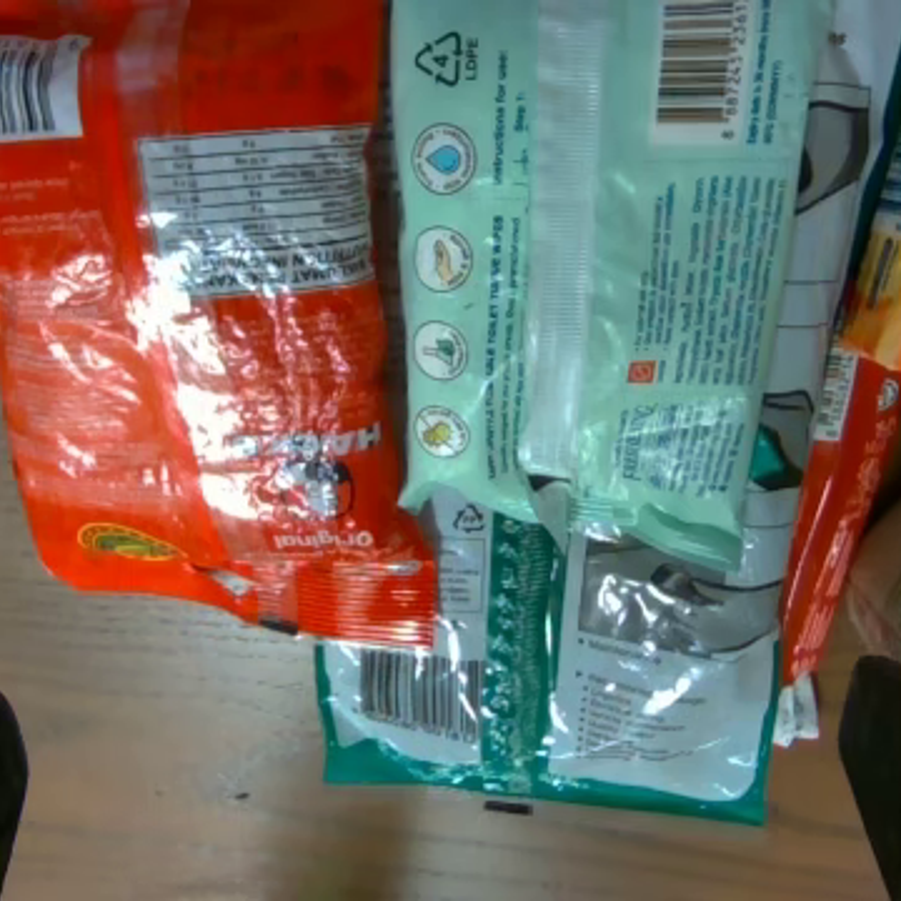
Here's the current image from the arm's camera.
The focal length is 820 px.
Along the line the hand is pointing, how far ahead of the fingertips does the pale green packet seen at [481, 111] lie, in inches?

3.5 in ahead.

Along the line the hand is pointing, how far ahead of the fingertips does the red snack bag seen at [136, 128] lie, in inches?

3.4 in ahead.

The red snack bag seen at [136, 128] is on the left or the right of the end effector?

My answer: left.

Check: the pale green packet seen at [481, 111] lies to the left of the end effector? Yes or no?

No.

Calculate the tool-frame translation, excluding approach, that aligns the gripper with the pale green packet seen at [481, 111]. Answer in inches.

Shift 0.5 in right and 2.6 in up.

